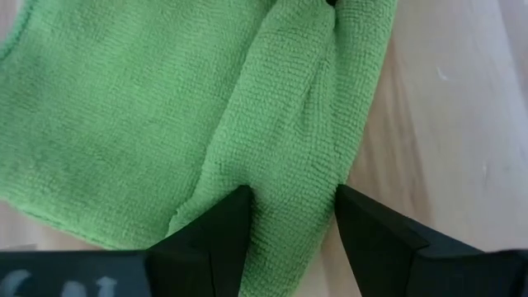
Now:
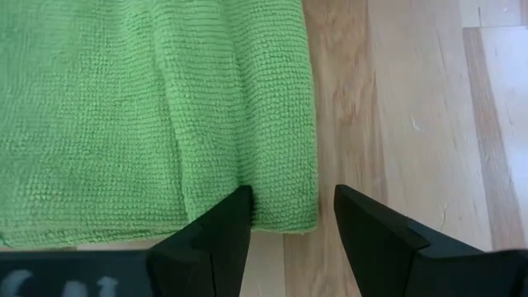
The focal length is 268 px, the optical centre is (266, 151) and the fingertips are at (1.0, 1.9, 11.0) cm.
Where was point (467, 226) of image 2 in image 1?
[515, 175]
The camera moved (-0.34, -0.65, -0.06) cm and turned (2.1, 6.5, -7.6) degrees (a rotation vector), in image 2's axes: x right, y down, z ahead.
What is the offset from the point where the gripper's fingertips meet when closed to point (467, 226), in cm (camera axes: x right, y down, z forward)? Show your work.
In image 1: (515, 175)
Lens distortion: small
With the camera's turn undone = (515, 175) rotated by (-2.1, -6.5, 7.6) degrees = (459, 210)
Disparity in y = 210 - 226 = -16 px
Pixels from centre = 210 - 151 = 59 px
Depth = (focal length · move down - pixels from centre · move ahead) / disparity = (268 · (-0.65) - 59 · (-0.06)) / (-16) = (-174.2 - (-3.54)) / (-16) = -170.66 / (-16) = 10.7 cm
Right of the camera ≈ 8.2 cm
Down from the camera ≈ 3.0 cm
Offset = (right, down, depth) - fingertips = (8.2, 3.0, 10.7) - (1.0, 1.9, 11.0) = (7.2, 1.1, -0.3) cm
Would the fingertips close on that exact spot? no
